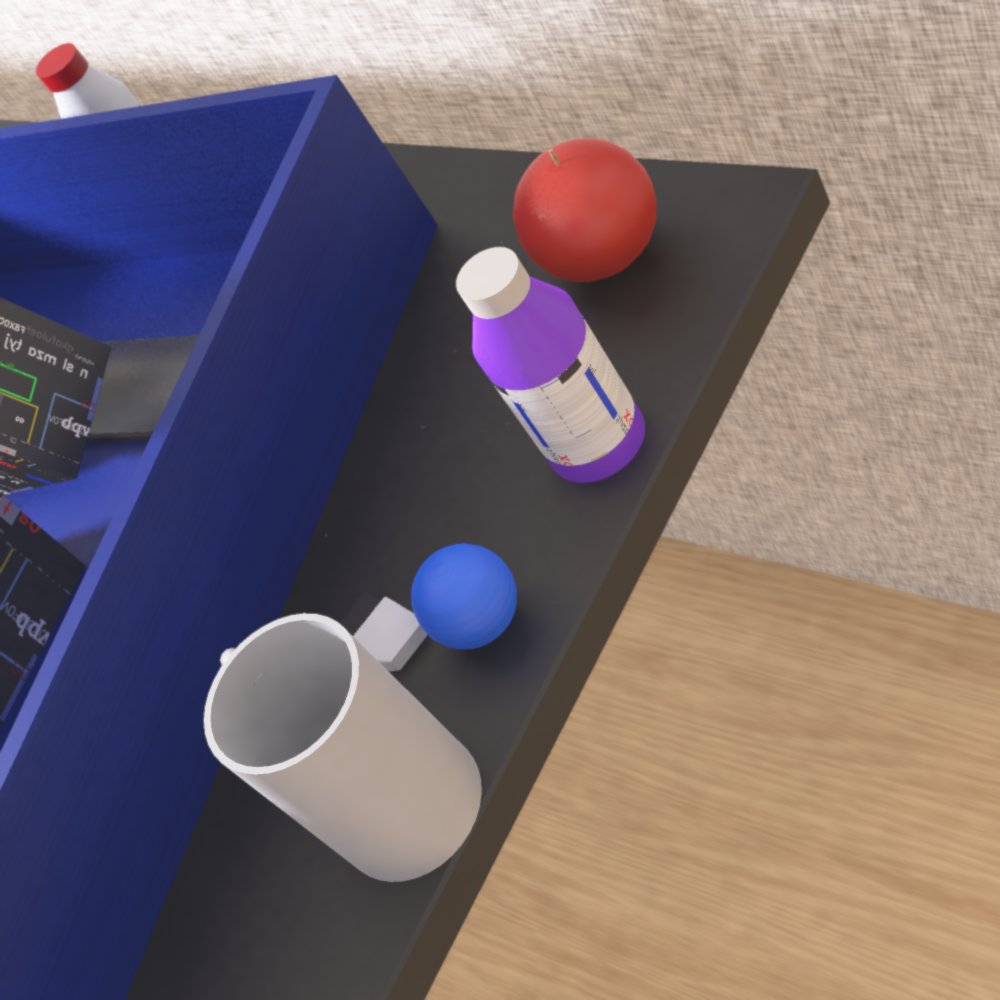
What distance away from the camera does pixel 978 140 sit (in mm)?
1060

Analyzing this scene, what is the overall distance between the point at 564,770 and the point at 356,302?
991mm

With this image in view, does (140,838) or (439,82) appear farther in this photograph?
(439,82)

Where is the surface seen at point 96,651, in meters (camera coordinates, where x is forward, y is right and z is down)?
(0.701, -0.179, 0.067)

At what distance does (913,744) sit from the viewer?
1596 mm

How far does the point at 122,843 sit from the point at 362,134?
0.400 metres

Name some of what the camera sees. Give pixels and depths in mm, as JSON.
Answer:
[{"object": "bottle", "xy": [549, 368], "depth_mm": 709}, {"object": "ball", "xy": [464, 596], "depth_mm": 709}]

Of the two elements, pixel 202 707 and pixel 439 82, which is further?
pixel 439 82

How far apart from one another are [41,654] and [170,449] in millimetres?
195

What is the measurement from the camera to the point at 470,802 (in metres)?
0.687

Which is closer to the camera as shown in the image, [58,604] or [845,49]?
[58,604]

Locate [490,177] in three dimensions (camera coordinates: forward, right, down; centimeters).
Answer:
(94.0, -0.6, -19.2)

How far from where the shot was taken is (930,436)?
4.615ft

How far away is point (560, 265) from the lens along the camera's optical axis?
81.7cm

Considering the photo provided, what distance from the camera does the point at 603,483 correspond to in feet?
2.519

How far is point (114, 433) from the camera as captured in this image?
941 millimetres

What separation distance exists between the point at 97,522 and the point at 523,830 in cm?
93.1

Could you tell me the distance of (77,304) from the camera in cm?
105.1
